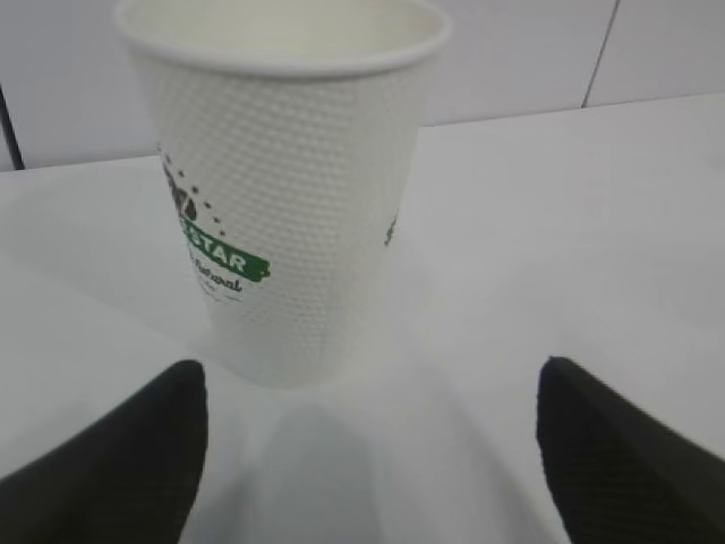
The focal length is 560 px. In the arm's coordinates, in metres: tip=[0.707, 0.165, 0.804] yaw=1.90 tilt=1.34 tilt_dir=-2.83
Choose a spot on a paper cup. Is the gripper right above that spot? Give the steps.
Paper cup: at (283, 193)
Going straight down, the gripper lands at: (349, 539)
Error right in the picture ≈ -0.026 m
Error up in the picture ≈ 0.039 m
Picture right, in the arm's axes = (cos(yaw), sin(yaw)) = (cos(1.90), sin(1.90)) = (-0.323, 0.946)
Picture up, in the arm's axes = (-sin(yaw), cos(yaw)) = (-0.946, -0.323)
Move = error right · picture right + error up · picture up = -0.026 · (-0.323, 0.946) + 0.039 · (-0.946, -0.323) = (-0.028, -0.037) m
New position = tip + move = (0.707, 0.165) + (-0.028, -0.037) = (0.679, 0.128) m
Length of the move = √((-0.028)² + (-0.037)²) = 0.046 m
Lined up (within 0.02 m)? 0.046 ≥ 0.02, so no
